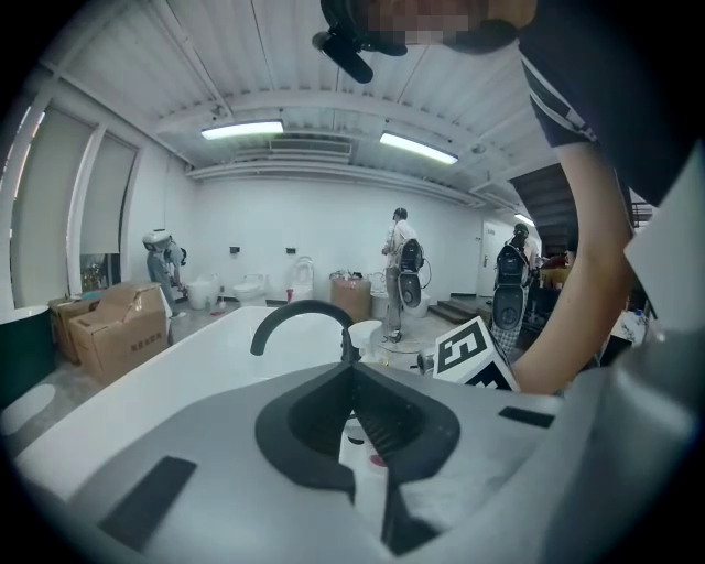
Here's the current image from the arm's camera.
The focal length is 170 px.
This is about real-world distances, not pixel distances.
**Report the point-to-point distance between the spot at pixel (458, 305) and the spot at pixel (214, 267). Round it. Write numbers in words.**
five hundred fifty-one centimetres

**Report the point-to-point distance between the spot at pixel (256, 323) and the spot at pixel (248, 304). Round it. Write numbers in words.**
one hundred eighty-six centimetres

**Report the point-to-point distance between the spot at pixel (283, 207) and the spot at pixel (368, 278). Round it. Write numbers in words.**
two hundred twenty-seven centimetres

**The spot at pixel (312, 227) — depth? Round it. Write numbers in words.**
three hundred twenty-three centimetres

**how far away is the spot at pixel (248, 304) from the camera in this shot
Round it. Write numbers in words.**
two hundred fifty-six centimetres

